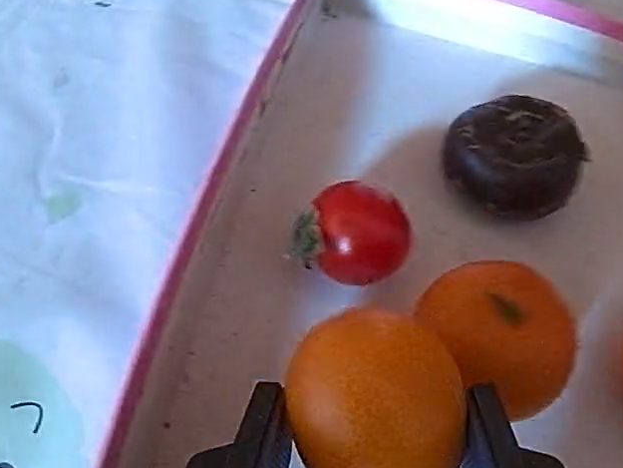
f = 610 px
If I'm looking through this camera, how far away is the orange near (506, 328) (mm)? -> about 125 millimeters
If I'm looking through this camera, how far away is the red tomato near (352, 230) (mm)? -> about 149 millimeters
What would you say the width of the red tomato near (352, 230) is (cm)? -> about 2.8 centimeters
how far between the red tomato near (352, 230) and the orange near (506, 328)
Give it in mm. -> about 46 millimeters
